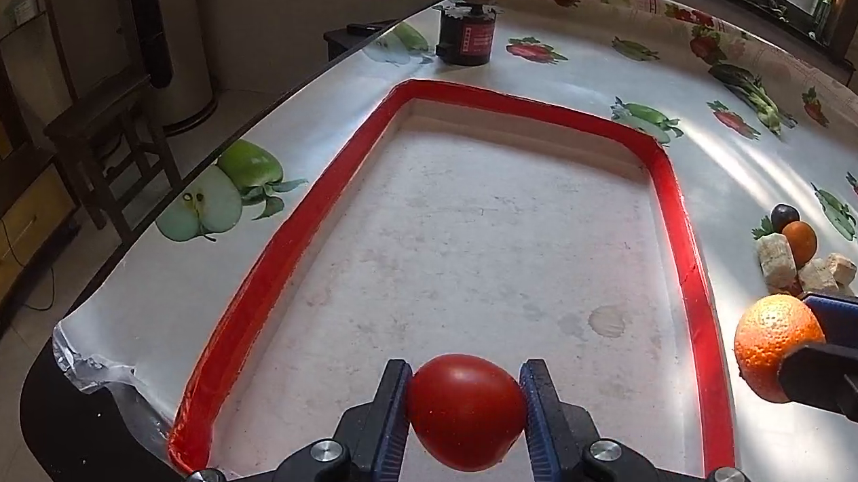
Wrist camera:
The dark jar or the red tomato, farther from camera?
the dark jar
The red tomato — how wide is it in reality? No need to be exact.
32 mm
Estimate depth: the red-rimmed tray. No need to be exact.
227 mm
